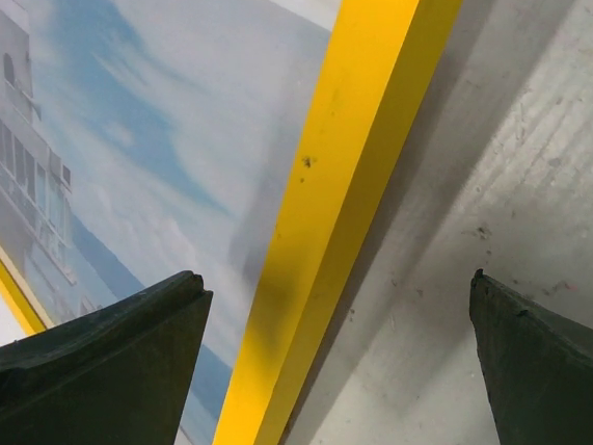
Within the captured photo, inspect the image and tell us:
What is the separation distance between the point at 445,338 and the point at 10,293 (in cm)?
39.2

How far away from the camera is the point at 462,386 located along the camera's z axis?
6.03 inches

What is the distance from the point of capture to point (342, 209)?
128mm

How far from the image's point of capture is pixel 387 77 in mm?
110

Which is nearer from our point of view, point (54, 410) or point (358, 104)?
point (54, 410)

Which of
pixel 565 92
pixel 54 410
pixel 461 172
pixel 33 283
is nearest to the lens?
pixel 54 410

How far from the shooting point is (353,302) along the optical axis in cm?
18.2

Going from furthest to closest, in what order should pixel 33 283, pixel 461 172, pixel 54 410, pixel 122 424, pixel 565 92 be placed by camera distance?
pixel 33 283 > pixel 461 172 > pixel 565 92 > pixel 122 424 > pixel 54 410

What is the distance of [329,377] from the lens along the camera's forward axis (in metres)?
0.194

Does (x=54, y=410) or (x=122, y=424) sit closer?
(x=54, y=410)

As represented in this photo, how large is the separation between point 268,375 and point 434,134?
0.342ft

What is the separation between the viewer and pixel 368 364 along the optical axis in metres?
0.180

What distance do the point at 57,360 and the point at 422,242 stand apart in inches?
4.59

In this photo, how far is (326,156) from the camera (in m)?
0.127

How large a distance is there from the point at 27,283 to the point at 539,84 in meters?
0.412

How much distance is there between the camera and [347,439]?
19.2 centimetres

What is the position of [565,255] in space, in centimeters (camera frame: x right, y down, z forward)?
(8.1, 1.0, 12.6)

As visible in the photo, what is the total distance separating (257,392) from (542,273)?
11.1 centimetres

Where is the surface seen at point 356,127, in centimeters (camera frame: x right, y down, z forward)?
(1.6, -2.5, 11.9)

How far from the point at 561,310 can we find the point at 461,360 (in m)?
0.040

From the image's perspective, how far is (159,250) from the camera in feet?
0.853

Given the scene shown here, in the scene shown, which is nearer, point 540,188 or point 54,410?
point 54,410

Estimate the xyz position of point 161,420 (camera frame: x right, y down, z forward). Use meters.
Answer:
(-0.034, 0.051, 0.118)
